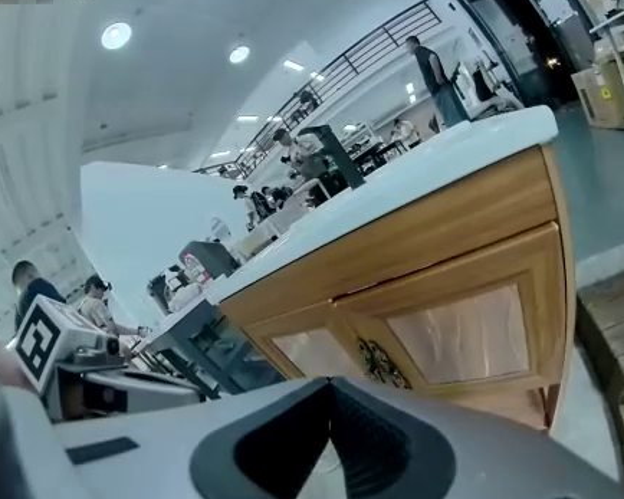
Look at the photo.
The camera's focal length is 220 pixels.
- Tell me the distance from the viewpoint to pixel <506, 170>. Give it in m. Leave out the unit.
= 0.141
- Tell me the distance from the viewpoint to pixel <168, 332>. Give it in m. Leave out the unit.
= 0.822
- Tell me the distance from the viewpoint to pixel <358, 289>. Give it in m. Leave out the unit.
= 0.273
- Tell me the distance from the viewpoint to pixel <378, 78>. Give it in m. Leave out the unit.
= 4.613
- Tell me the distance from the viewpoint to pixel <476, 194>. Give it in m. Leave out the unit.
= 0.163
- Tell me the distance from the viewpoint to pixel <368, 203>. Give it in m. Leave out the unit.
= 0.216
